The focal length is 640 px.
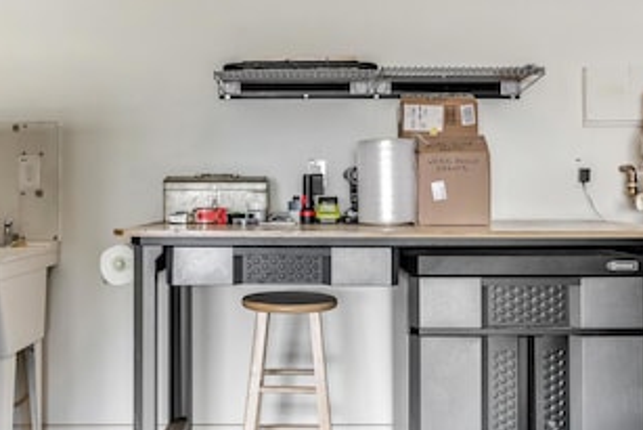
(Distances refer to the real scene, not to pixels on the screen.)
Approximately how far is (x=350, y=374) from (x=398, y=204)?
0.86m

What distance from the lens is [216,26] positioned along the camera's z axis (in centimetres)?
287

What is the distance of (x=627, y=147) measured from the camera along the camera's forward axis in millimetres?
2696

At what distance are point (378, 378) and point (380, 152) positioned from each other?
104 centimetres

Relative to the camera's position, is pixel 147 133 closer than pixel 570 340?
No

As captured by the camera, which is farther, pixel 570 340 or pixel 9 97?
pixel 9 97

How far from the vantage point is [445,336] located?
1997 mm

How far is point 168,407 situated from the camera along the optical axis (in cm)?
282

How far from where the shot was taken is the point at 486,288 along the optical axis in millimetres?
1984

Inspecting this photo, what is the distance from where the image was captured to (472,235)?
198 centimetres

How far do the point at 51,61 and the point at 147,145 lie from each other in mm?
556

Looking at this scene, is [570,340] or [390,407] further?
[390,407]

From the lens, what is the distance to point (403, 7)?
278 centimetres

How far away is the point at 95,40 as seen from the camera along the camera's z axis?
9.60ft

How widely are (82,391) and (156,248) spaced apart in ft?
3.80

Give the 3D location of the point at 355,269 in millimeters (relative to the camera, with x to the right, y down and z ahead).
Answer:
(119, 177, 2088)

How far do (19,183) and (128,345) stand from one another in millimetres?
845

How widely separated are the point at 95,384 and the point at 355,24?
6.39ft

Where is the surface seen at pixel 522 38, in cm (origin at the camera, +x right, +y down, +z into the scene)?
(90, -78, 274)

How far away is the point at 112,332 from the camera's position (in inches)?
116

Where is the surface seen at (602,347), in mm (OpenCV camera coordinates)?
(894, 419, 1938)
